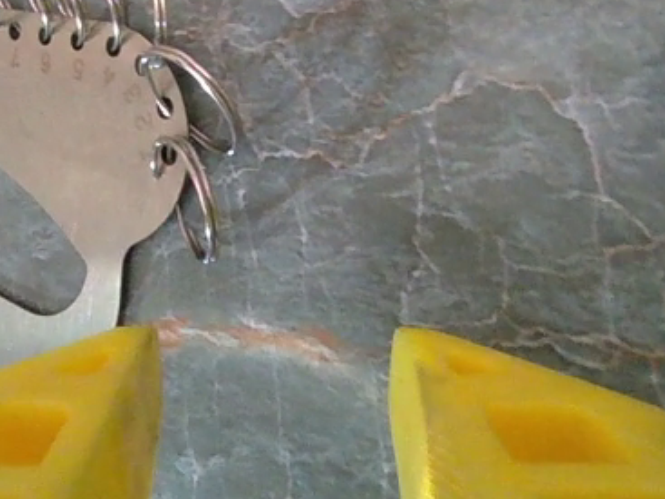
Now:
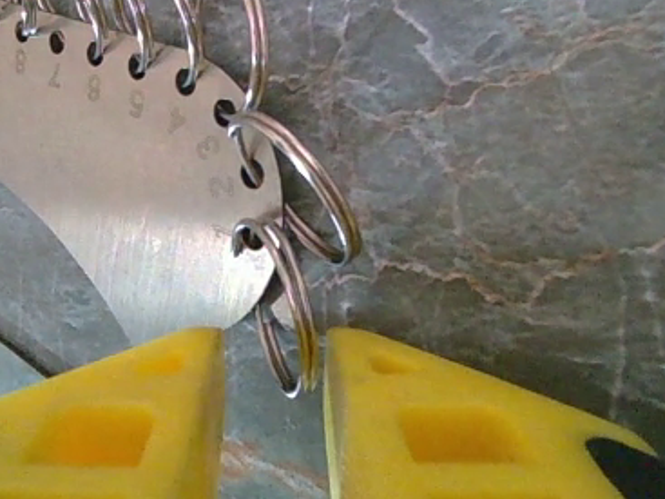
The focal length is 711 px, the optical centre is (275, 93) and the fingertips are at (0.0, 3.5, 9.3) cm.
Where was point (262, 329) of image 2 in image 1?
[182, 224]
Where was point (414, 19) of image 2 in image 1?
out of view
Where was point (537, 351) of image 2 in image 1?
[368, 195]
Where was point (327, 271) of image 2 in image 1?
[226, 168]
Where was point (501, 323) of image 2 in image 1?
[344, 181]
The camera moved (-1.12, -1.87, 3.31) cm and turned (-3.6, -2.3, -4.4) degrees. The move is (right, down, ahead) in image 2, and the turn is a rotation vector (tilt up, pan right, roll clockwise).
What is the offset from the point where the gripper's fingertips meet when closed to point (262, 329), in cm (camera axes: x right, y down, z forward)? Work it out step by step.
In image 1: (182, 224)
Lens distortion: small
Without the rotation = (182, 224) rotated by (3.6, 2.3, 4.4) degrees = (204, 172)
Shift in y = 172 - 329 = -157 px
Pixels from centre = 172 - 93 = 79 px
Depth = (focal length × move down - pixels from centre × move ahead) / shift = (711 × (-1.87) - 79 × 3.31) / (-157) = (-1329.57 - 261.49) / (-157) = -1591.06 / (-157) = 10.1 cm
Right of the camera = (x - centre x) × depth / focal length = (262 - 275) × 10.1 / 711 = -0.2 cm
Down from the camera = (y - centre y) × depth / focal length = (329 - 93) × 10.1 / 711 = 3.4 cm
From the fingertips = (right, down, depth) - fingertips = (-0.2, 3.4, 10.1) - (0.0, 3.5, 9.3) = (-0.2, -0.1, 0.8) cm
Would the fingertips close on that exact spot? maybe
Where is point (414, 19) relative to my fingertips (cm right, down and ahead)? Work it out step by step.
In image 1: out of view, so can't triangulate
Estimated depth ≈ 8.8 cm
Right of the camera = (x - centre x) × depth / focal length = (414 - 275) × 8.8 / 711 = 1.7 cm
Down from the camera = (y - centre y) × depth / focal length = (19 - 93) × 8.8 / 711 = -0.9 cm
From the fingertips = (right, down, depth) - fingertips = (1.7, -0.9, 8.8) - (0.0, 3.5, 9.3) = (1.7, -4.4, -0.5) cm
Would the fingertips close on that exact spot? no
